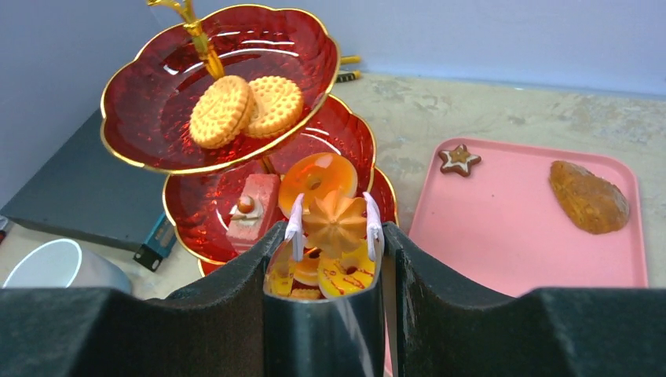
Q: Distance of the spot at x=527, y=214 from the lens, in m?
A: It's about 0.380 m away.
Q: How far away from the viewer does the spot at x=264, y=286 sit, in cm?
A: About 8.7 cm from the camera.
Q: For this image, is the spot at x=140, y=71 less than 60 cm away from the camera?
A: yep
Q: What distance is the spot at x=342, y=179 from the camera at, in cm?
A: 27.7 cm.
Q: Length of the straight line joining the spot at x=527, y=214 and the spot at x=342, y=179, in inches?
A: ~9.2 in
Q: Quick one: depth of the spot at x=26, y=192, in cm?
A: Approximately 51.3 cm.
